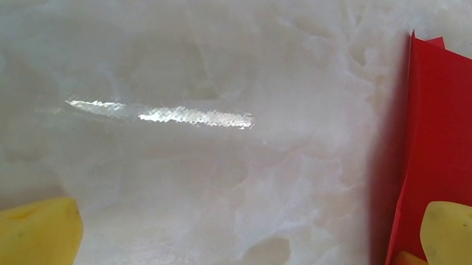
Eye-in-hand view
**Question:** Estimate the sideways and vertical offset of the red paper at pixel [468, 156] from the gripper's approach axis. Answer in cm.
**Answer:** right by 11.8; down by 4.0

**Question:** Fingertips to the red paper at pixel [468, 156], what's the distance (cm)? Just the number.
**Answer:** 14.9

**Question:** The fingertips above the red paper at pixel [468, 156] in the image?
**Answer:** no

